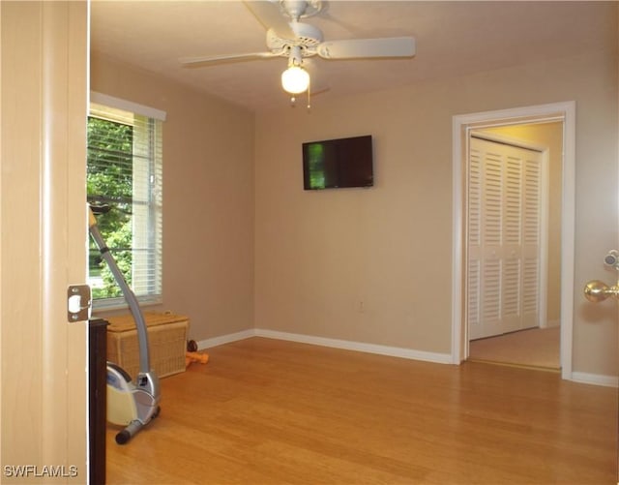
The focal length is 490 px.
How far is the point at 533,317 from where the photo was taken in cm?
616

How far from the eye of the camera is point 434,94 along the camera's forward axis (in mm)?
4496

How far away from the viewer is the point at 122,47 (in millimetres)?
3736

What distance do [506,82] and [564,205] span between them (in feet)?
3.77

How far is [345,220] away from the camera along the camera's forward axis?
504 centimetres

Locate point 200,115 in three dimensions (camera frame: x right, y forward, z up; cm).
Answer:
(-109, 488, 126)

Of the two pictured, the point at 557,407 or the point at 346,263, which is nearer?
the point at 557,407

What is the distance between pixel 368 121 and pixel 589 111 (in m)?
1.92

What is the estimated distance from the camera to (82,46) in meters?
0.88

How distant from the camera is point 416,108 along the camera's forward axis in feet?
15.1

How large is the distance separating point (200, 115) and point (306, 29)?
244 cm

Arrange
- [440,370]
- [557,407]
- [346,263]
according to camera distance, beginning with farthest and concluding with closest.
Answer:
[346,263] → [440,370] → [557,407]

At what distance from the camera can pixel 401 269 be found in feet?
15.4

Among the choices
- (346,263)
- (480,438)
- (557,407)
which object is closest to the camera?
(480,438)

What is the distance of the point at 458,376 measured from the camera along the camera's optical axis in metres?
4.04

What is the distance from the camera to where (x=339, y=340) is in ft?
16.7

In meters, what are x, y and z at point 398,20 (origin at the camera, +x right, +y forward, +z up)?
(0.59, 3.21, 1.45)

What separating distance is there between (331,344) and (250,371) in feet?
4.02

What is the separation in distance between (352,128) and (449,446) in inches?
128

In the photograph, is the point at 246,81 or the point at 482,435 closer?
the point at 482,435

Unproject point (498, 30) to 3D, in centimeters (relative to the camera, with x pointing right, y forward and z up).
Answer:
(129, 335, 145)

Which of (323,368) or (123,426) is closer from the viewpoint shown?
(123,426)

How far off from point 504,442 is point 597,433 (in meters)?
0.61
